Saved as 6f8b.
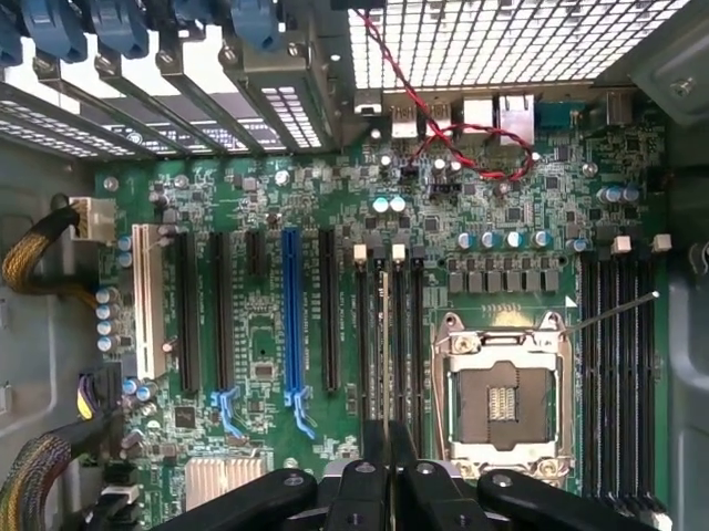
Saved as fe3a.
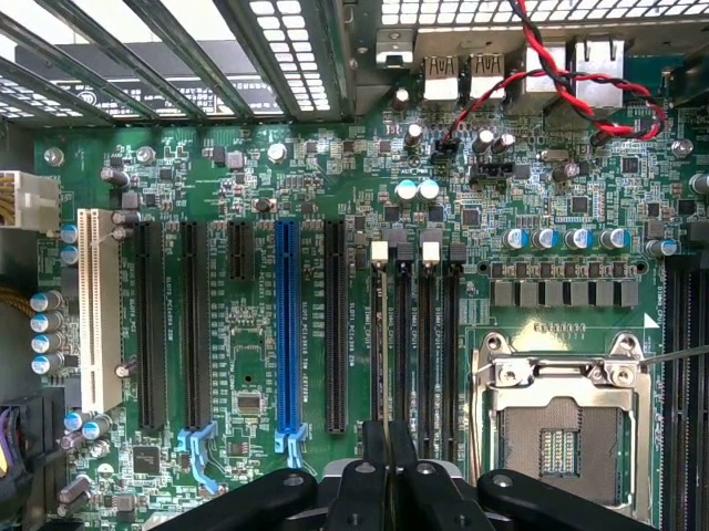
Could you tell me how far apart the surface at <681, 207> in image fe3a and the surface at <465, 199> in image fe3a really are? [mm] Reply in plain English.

Straight-line distance, the surface at <681, 207> in image fe3a to the surface at <465, 199> in image fe3a: 91 mm.

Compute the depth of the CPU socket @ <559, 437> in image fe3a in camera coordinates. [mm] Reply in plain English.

Seen from the camera, the CPU socket @ <559, 437> in image fe3a lies at a depth of 186 mm.

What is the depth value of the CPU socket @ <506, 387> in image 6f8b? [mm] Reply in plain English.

The camera depth at the CPU socket @ <506, 387> in image 6f8b is 243 mm.

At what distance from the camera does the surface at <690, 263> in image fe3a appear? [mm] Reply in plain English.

The distance from the camera to the surface at <690, 263> in image fe3a is 170 mm.

